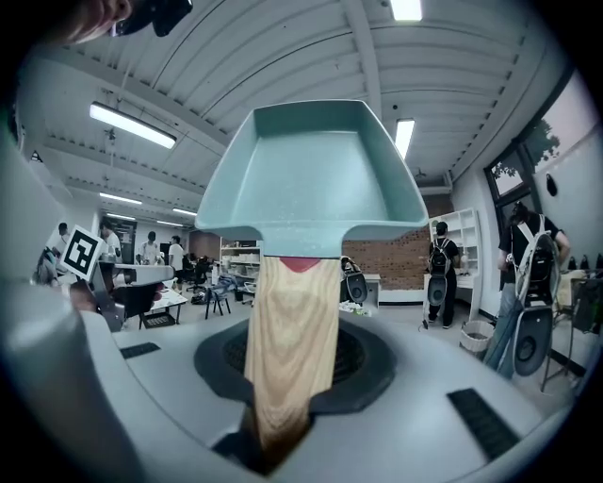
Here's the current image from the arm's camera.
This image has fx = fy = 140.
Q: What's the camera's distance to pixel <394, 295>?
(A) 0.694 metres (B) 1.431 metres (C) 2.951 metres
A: C
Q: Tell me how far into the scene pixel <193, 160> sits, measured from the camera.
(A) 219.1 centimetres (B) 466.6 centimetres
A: A
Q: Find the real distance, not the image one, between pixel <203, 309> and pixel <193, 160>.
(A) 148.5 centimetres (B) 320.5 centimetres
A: B
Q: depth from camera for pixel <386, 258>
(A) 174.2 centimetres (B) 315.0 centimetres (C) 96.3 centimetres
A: B
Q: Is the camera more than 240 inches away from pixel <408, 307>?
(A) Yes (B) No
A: B
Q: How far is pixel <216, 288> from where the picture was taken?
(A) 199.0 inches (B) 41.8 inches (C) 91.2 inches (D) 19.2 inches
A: C
